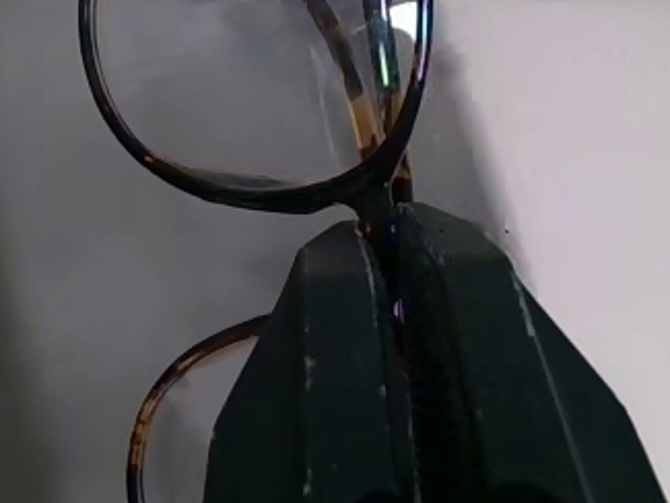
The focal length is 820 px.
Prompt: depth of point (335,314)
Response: 7.2cm.

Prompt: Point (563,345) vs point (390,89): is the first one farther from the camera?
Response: No.

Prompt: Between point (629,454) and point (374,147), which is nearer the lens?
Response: Point (629,454).

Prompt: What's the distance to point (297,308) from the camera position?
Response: 7.4cm.

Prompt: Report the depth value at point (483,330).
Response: 6.9cm.

